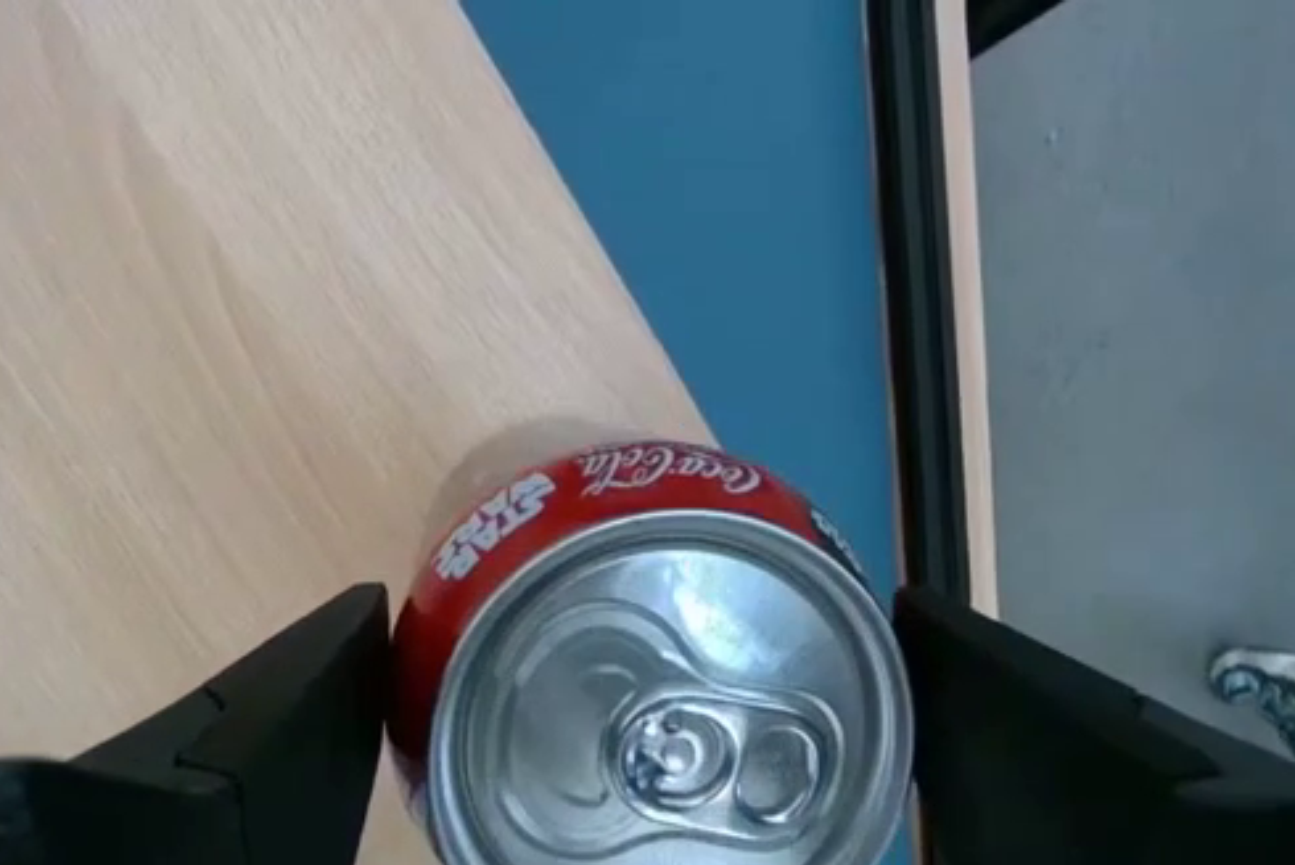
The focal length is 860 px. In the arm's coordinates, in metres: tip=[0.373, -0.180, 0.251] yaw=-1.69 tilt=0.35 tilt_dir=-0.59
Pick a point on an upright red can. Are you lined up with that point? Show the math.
Upright red can: at (643, 673)
Spot straight below the gripper: (646, 626)
Gap right in the picture ≈ -0.006 m
Gap up in the picture ≈ -0.001 m
Picture right, in the arm's axes = (cos(yaw), sin(yaw)) = (cos(-1.69), sin(-1.69)) = (-0.119, -0.993)
Picture up, in the arm's axes = (-sin(yaw), cos(yaw)) = (0.993, -0.119)
Move = gap right × picture right + gap up × picture up = -0.006 × (-0.119, -0.993) + (-0.001) × (0.993, -0.119) = (0.000, 0.006) m
Target = tip + move = (0.373, -0.180) + (0.000, 0.006) = (0.373, -0.174) m
Distance to move = √(0.000² + 0.006²) = 0.006 m
Lined up (within 0.02 m)? 0.006 < 0.02, so yes
